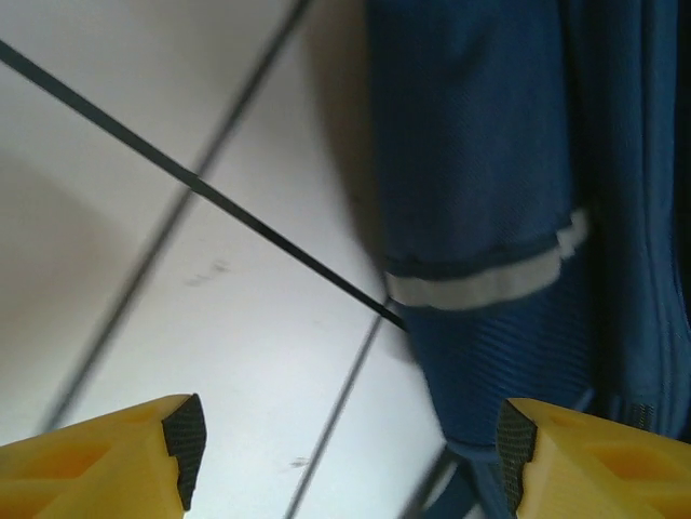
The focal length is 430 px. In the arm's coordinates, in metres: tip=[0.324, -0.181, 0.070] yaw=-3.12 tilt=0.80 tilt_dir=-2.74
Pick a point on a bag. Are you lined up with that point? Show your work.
Bag: at (486, 162)
Spot straight below the gripper: (219, 342)
Error right in the picture ≈ 0.056 m
Error up in the picture ≈ 0.056 m
Picture right, in the arm's axes = (cos(yaw), sin(yaw)) = (cos(-3.12), sin(-3.12)) = (-1.000, -0.022)
Picture up, in the arm's axes = (-sin(yaw), cos(yaw)) = (0.022, -1.000)
Move = error right · picture right + error up · picture up = 0.056 · (-1.000, -0.022) + 0.056 · (0.022, -1.000) = (-0.055, -0.057) m
Goal = tip + move = (0.324, -0.181) + (-0.055, -0.057) = (0.269, -0.238) m
Length of the move = √((-0.055)² + (-0.057)²) = 0.079 m
Lined up (within 0.02 m)? 0.079 ≥ 0.02, so no
